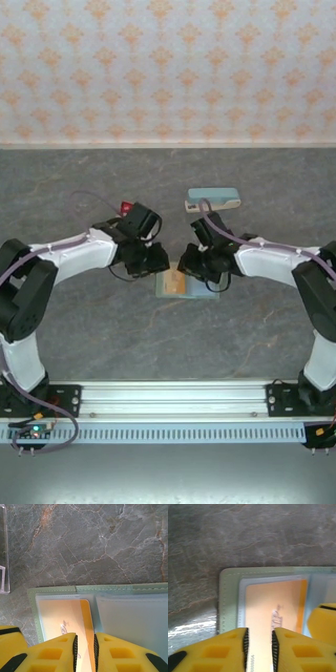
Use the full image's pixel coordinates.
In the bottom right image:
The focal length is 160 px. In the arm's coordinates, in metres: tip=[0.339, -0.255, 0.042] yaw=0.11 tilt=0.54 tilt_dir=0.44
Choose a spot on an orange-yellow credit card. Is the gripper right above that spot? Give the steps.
Orange-yellow credit card: at (268, 600)
Where the gripper would land: (245, 618)
Offset right in the image ≈ 0.018 m
Offset up in the image ≈ 0.010 m
Image right, in the arm's axes = (cos(yaw), sin(yaw)) = (cos(0.11), sin(0.11)) = (0.994, 0.110)
Image up, in the arm's axes = (-sin(yaw), cos(yaw)) = (-0.110, 0.994)
Move = offset right × image right + offset up × image up = 0.018 × (0.994, 0.110) + 0.010 × (-0.110, 0.994) = (0.017, 0.012) m
Goal = tip + move = (0.339, -0.255) + (0.017, 0.012) = (0.356, -0.243) m
Distance to move = √(0.017² + 0.012²) = 0.021 m
Lined up (within 0.02 m)? 0.021 ≥ 0.02, so no
